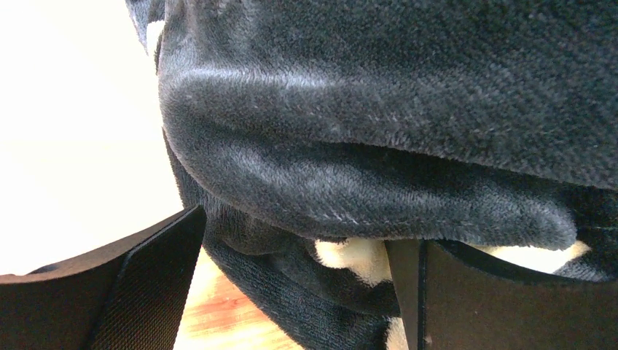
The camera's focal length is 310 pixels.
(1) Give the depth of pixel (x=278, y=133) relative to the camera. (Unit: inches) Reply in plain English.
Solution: Pixel (x=278, y=133) has a depth from the camera of 4.1in.
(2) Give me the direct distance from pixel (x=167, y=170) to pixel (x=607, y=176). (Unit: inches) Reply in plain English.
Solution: Pixel (x=167, y=170) and pixel (x=607, y=176) are 8.0in apart.
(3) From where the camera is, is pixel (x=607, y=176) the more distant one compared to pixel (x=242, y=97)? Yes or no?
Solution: No
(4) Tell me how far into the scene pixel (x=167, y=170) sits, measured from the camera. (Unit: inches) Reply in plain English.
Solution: Pixel (x=167, y=170) is at a depth of 7.8in.
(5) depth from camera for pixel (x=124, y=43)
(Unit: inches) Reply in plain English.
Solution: Pixel (x=124, y=43) lies at roughly 9.2in from the camera.
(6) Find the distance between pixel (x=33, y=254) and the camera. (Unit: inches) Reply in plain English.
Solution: The distance between the camera and pixel (x=33, y=254) comes out to 6.7in.
